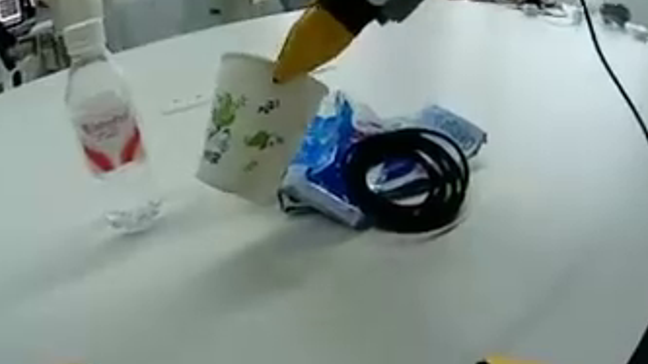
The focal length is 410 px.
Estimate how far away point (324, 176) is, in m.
0.312
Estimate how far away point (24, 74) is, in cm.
224.9
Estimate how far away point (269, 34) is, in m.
0.954
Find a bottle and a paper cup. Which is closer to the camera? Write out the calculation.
Bottle: at (98, 94), depth ≈ 27.2 cm
Paper cup: at (257, 125), depth ≈ 23.9 cm
Depths: 23.9 < 27.2
Answer: paper cup
